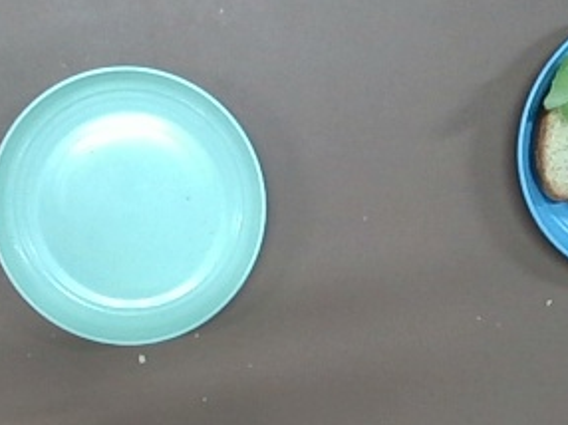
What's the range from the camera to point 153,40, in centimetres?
55.3

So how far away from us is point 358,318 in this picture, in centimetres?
59.3

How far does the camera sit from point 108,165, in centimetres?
55.0

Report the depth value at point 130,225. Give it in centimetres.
55.6

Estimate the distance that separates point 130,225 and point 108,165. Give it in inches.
1.8

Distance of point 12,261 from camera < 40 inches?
yep

